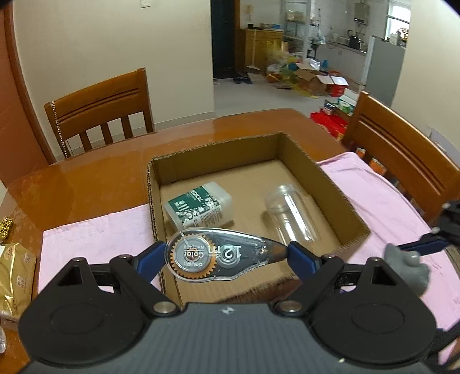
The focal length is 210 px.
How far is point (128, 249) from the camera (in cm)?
29.7
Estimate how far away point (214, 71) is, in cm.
331.6
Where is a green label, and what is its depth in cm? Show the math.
Pixel: (192, 204)
Opposite edges: (177, 216), (210, 194)
Size in pixels = sqrt((210 - 177)^2 + (216 - 194)^2) = 40 px
True size ≈ 5.4 cm
Depth = focal length * true size / size in pixels = 210 * 5.4 / 40 = 28.4 cm
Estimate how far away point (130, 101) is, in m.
0.643
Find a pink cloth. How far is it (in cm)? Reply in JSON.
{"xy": [98, 239], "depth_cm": 30.4}
